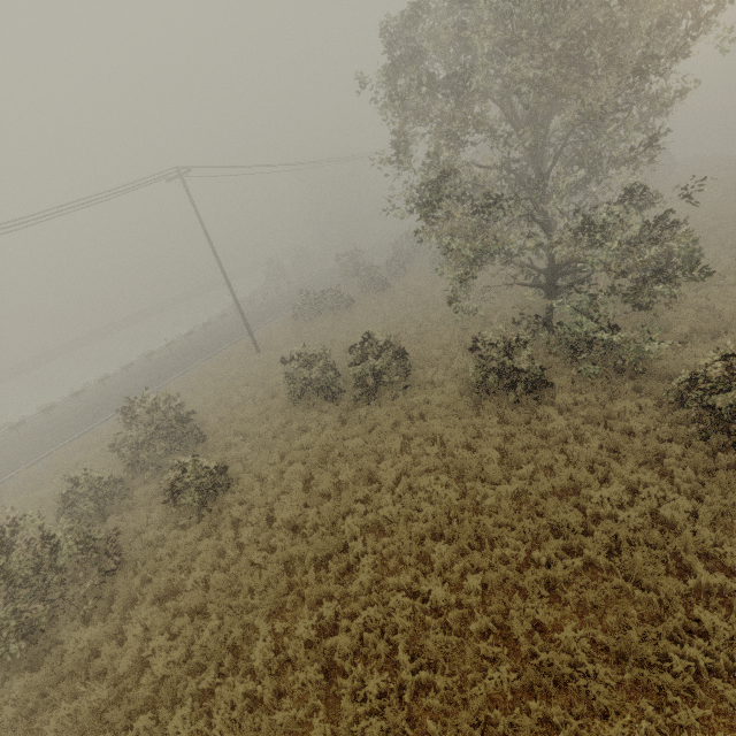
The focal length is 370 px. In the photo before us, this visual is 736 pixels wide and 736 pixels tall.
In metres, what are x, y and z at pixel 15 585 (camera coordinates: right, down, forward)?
(-9.11, 5.64, 9.52)

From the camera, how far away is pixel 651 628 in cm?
684

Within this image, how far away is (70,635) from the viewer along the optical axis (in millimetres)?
9523

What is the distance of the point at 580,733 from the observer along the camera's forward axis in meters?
5.91

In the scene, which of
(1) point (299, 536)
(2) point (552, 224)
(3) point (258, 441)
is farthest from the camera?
(3) point (258, 441)

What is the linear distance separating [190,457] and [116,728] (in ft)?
22.8

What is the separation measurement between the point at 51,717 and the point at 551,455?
45.7 feet

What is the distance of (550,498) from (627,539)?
1700 millimetres

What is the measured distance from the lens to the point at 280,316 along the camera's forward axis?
34.2m

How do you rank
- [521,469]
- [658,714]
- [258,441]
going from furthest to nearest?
[258,441], [521,469], [658,714]

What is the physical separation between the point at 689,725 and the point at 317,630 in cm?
678

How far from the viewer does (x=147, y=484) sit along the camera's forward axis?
50.0 ft

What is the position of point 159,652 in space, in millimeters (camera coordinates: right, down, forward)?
(-4958, 6762, 8742)

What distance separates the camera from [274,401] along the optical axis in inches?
729

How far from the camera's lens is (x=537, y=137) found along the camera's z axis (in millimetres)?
12875

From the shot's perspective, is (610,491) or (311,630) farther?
(610,491)

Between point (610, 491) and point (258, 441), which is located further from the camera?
point (258, 441)

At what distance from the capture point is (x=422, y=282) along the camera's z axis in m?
29.5

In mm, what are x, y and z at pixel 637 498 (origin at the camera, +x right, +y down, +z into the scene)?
(6395, 3095, 8727)

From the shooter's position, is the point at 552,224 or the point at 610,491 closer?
the point at 610,491
